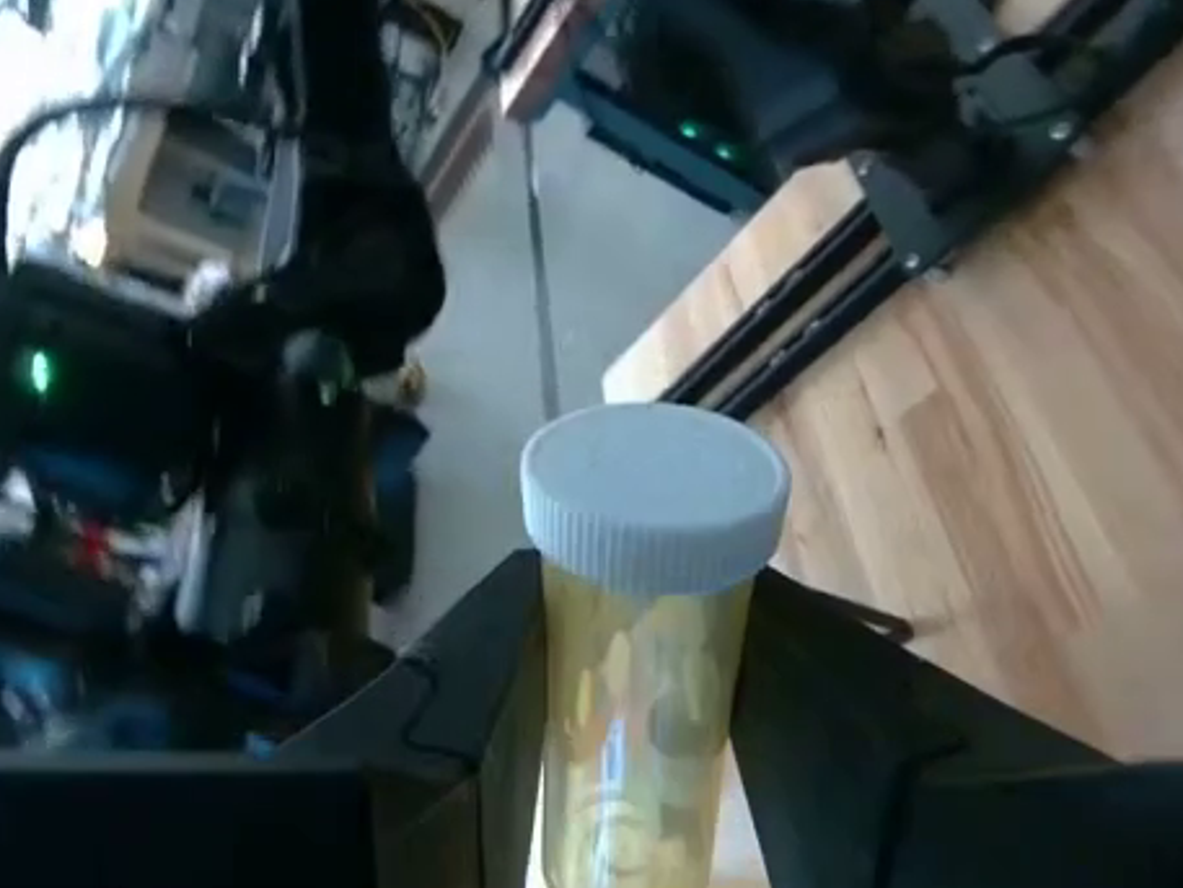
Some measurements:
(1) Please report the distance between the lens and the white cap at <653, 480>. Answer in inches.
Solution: 4 in.
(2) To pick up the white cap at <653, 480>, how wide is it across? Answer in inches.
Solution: 1 in.
